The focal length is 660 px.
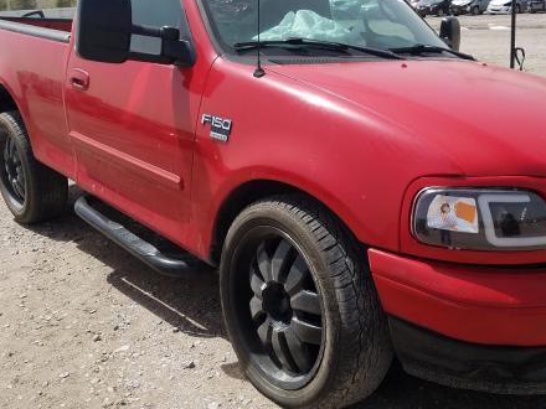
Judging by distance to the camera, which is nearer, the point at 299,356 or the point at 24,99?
the point at 299,356

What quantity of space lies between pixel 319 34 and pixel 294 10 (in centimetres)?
23

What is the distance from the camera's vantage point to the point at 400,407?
2708 millimetres

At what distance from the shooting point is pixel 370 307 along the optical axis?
2.33m

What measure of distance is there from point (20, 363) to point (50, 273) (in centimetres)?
114

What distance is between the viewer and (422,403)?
8.93 ft

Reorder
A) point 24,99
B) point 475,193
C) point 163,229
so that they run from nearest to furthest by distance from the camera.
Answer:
point 475,193 < point 163,229 < point 24,99

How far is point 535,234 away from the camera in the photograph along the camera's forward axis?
2.05m

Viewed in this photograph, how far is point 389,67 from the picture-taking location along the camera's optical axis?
2850 millimetres

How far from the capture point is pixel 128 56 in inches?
115

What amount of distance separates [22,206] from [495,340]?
4.10 metres

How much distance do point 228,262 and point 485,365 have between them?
117 cm

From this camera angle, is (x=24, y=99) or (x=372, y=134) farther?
(x=24, y=99)

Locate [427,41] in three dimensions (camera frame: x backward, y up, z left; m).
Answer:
(-3.62, 0.92, -0.87)

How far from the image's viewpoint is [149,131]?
10.6ft

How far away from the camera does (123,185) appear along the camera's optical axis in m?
3.59

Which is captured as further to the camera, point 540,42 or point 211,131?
point 540,42

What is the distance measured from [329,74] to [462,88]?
0.54m

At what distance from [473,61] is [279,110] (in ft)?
4.81

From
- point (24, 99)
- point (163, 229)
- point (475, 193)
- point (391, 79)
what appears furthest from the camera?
point (24, 99)

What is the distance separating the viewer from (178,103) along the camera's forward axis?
3.02 meters

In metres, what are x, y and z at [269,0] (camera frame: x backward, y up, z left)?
(-3.26, 1.02, 0.01)

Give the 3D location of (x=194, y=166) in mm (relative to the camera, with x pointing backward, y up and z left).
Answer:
(-2971, 171, 352)
